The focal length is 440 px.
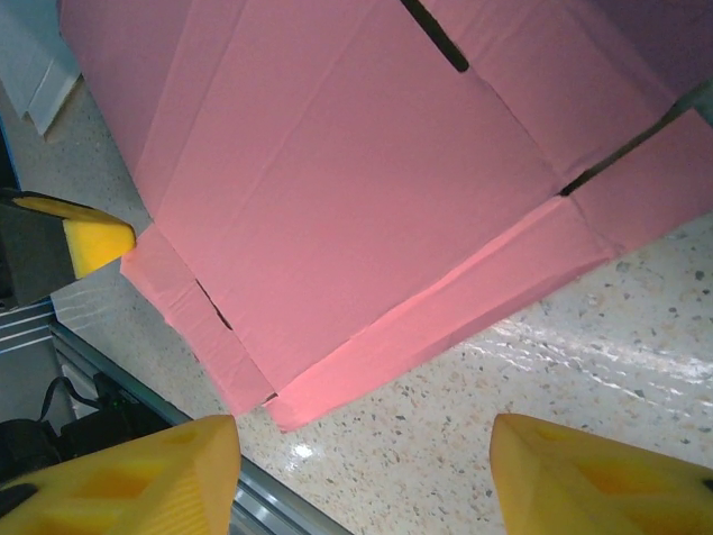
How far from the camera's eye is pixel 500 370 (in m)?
0.163

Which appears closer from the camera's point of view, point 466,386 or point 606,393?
point 606,393

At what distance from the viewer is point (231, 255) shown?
0.235m

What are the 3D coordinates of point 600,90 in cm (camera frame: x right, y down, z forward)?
(6.6, -4.8, 11.9)

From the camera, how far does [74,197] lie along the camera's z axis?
444mm

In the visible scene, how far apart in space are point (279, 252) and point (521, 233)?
11.3 centimetres

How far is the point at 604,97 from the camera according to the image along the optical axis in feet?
0.390

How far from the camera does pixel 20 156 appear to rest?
0.544 metres

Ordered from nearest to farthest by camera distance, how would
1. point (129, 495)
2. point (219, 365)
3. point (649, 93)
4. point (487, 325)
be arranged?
1. point (129, 495)
2. point (649, 93)
3. point (487, 325)
4. point (219, 365)

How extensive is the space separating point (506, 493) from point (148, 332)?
384 mm

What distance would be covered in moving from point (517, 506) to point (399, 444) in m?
0.138

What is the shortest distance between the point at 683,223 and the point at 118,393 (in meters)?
0.541

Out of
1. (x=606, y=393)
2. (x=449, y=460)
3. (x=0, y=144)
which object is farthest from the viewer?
(x=0, y=144)

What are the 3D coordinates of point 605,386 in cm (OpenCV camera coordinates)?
(7.9, 3.8, 13.8)

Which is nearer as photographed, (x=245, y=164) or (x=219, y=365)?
(x=245, y=164)

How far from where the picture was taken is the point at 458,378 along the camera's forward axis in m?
0.176

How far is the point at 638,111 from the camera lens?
0.376ft

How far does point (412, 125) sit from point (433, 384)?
10.6 cm

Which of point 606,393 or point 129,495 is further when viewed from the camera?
point 606,393

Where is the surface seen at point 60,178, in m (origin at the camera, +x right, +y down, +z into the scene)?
(-0.311, -0.094, 0.458)

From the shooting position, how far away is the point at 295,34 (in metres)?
0.168

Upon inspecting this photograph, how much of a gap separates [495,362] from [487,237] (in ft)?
0.161

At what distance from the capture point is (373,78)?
0.153 metres
